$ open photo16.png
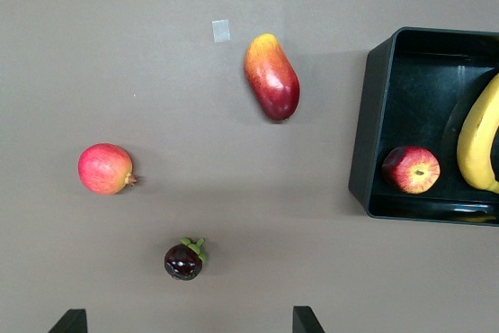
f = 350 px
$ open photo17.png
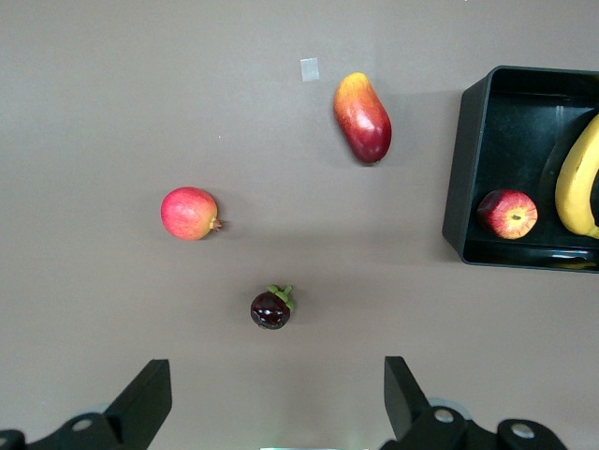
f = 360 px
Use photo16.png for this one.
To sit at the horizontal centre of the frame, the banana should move left.
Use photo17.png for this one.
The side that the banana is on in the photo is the right.
